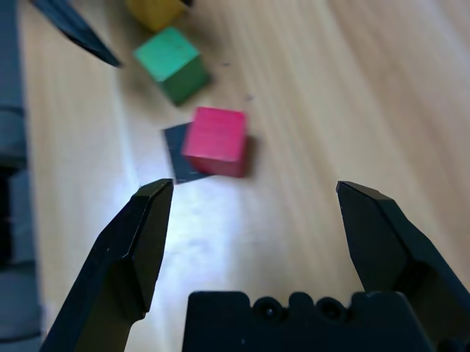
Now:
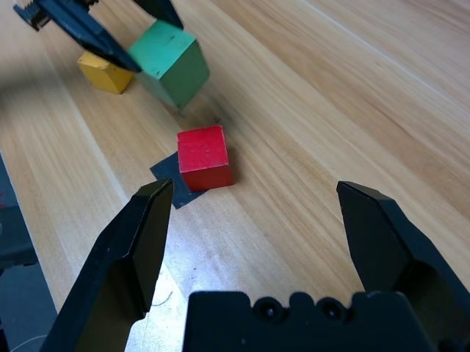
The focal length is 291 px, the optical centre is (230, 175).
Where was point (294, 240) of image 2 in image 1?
[281, 261]
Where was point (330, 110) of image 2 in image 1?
[377, 126]
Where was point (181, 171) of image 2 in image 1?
[186, 153]
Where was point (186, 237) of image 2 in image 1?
[177, 217]
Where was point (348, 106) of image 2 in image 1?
[401, 128]
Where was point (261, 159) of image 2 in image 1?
[279, 160]
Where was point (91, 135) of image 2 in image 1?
[115, 75]
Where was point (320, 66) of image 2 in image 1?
[389, 66]
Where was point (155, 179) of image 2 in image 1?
[165, 146]
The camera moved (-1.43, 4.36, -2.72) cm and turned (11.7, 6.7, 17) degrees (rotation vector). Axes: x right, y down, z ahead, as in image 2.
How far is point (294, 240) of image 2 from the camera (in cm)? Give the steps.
Match in image 1: (281, 261)
Lens distortion: small
Corrected for the turn = (281, 261) rotated by (-11.7, -6.7, -17) degrees = (283, 312)
Disparity in y = 312 − 240 = 72 px
Pixels from centre = 312 − 175 = 137 px
Depth = (focal length × move down − pixels from centre × move ahead) / disparity = (291 × 4.36 − 137 × (-2.72)) / 72 = (1268.76 − (-372.64)) / 72 = 1641.4 / 72 = 22.8 cm
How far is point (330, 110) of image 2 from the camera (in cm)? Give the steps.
Match in image 1: (377, 126)
Lens distortion: small
Corrected for the turn = (377, 126) rotated by (-11.7, -6.7, -17) degrees = (323, 153)
Disparity in y = 153 − 110 = 43 px
Pixels from centre = 153 − 175 = -22 px
Depth = (focal length × move down − pixels from centre × move ahead) / disparity = (291 × 4.36 − (-22) × (-2.72)) / 43 = (1268.76 − 59.84) / 43 = 1208.92 / 43 = 28.1 cm
